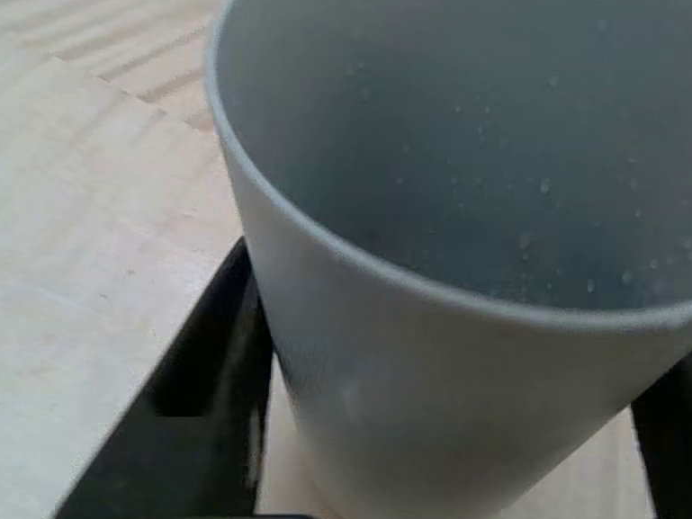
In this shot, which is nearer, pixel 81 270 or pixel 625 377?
pixel 625 377

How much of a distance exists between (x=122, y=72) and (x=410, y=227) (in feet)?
0.52

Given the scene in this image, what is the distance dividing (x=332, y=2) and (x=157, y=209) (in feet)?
0.40

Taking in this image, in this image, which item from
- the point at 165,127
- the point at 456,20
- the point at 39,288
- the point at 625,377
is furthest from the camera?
the point at 165,127

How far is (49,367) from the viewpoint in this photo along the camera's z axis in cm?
15.8

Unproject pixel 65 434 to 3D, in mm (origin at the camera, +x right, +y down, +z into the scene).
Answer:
(-68, 43, 147)

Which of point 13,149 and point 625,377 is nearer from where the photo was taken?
point 625,377

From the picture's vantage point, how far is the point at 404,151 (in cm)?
12.1

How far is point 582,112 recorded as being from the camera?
0.10 meters

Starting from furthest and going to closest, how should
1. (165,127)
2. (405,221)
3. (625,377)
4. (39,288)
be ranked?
1. (165,127)
2. (39,288)
3. (405,221)
4. (625,377)

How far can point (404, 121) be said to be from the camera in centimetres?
11.6

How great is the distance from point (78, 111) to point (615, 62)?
18.8 centimetres

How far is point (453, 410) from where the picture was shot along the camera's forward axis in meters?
0.07

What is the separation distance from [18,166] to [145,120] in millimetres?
46

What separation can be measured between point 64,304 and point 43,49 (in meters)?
0.12

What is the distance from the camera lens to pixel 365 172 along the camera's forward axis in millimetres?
122

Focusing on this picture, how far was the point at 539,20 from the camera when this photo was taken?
0.10m

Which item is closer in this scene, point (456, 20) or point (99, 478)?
point (99, 478)

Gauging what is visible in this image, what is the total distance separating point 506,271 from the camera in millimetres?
135

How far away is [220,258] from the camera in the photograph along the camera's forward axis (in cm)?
18.9

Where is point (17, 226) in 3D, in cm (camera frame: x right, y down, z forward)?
(-9.9, -1.0, 18.4)

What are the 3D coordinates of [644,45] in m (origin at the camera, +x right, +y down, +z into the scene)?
(0.047, -0.034, 0.090)

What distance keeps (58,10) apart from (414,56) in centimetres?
20.9
